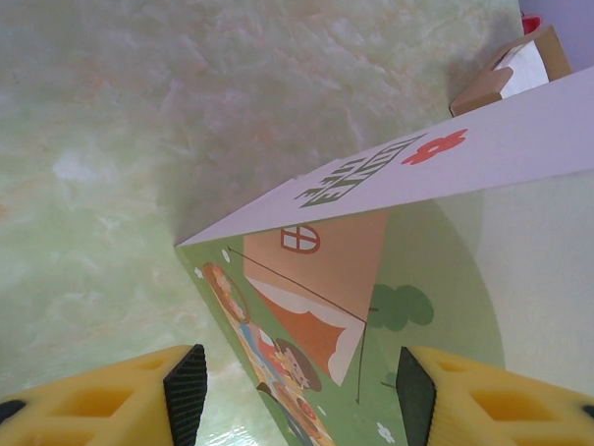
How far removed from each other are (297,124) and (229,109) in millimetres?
61

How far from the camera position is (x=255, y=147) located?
0.943 ft

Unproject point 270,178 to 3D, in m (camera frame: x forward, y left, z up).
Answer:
(0.292, 0.020, 0.034)

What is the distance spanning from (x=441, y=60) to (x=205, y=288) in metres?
0.378

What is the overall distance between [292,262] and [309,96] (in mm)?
204

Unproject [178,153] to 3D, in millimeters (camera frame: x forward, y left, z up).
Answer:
(253, 78, 45)

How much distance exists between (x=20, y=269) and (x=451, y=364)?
8.33 inches

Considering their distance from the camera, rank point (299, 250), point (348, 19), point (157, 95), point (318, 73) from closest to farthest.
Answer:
1. point (299, 250)
2. point (157, 95)
3. point (318, 73)
4. point (348, 19)

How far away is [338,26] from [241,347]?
0.290m

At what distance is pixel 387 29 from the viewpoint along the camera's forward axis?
0.392m

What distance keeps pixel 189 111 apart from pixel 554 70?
52.7 cm

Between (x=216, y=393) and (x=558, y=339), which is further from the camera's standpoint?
(x=216, y=393)

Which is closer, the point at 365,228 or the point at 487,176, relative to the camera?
the point at 487,176

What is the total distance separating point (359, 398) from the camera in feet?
0.554

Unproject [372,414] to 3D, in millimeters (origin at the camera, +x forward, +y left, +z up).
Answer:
(167, -33, -83)

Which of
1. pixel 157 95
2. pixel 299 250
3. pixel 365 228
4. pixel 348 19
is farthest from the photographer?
pixel 348 19

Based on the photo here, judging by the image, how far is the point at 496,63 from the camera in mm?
479

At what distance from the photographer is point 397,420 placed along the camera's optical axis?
0.154 metres

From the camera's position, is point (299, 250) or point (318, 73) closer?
point (299, 250)

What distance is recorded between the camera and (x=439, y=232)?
0.104 meters

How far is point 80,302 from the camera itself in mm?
212

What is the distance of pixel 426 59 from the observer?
1.399 ft

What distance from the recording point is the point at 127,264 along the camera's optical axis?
0.228 metres
